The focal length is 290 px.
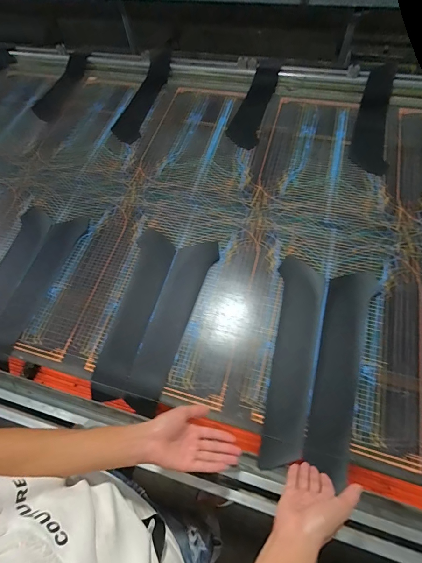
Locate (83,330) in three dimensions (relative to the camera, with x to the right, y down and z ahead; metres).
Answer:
(-0.313, 0.121, 0.717)

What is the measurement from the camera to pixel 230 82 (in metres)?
1.193

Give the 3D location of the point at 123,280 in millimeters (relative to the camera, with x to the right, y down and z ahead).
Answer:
(-230, -2, 773)

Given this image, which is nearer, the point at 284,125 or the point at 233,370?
the point at 233,370

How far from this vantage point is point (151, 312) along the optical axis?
72.5cm

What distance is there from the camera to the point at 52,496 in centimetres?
35.4

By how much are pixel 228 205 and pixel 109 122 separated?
0.631m

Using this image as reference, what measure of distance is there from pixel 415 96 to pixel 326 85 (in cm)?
32.1

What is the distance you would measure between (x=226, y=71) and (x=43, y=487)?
1445 millimetres

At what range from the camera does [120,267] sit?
2.601ft

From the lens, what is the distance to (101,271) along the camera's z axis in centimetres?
79.0

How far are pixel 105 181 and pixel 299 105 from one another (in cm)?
78.2

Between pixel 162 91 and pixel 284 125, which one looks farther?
pixel 162 91

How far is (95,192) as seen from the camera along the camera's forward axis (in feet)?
2.990

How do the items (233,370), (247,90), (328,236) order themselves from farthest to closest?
1. (247,90)
2. (328,236)
3. (233,370)

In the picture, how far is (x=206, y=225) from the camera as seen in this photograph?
2.766 ft

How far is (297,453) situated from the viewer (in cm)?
56.2

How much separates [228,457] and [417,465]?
35.8cm

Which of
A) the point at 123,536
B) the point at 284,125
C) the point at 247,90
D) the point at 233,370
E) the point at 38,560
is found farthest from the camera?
the point at 247,90

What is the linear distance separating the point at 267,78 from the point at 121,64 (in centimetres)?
64.3

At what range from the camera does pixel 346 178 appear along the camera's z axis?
0.887 meters

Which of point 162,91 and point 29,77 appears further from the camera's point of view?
point 29,77

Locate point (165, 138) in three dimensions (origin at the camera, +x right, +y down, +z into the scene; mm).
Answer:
(-165, -522, 1073)
